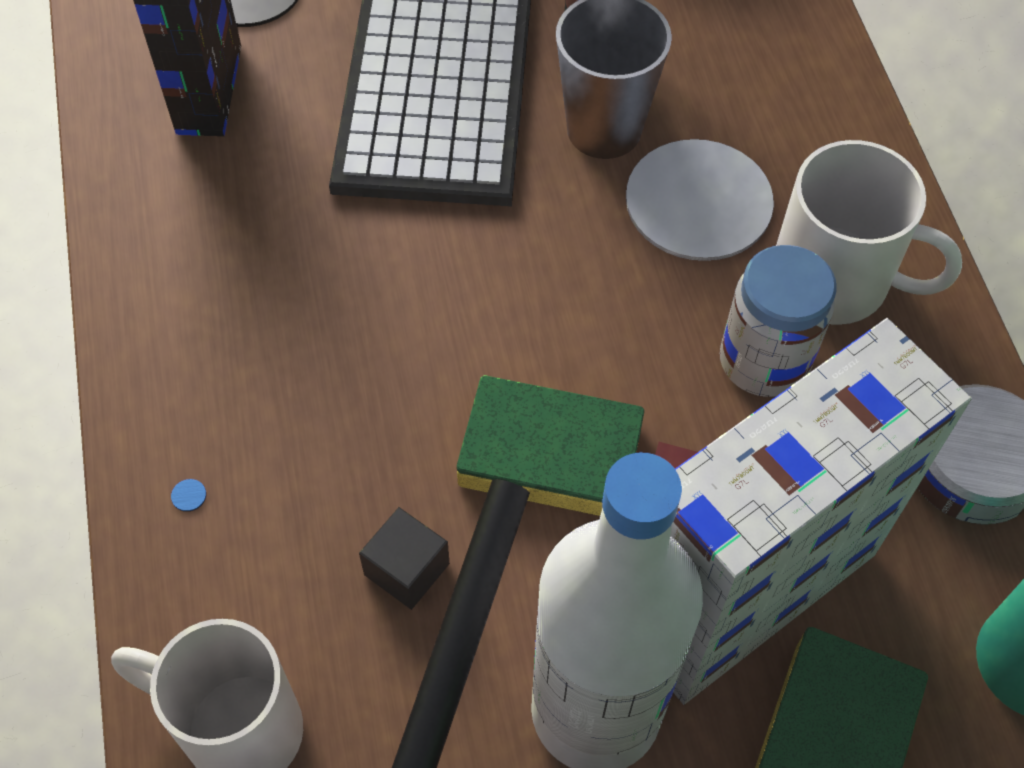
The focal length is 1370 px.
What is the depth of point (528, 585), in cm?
83.3
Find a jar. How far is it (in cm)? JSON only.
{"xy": [777, 319], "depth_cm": 81.8}
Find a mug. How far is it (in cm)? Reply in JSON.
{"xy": [863, 209], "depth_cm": 93.5}
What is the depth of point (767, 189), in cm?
97.8
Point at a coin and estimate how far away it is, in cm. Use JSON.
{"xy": [188, 495], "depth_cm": 85.9}
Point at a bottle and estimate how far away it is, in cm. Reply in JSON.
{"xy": [615, 622], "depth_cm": 59.7}
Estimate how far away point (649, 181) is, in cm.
98.1
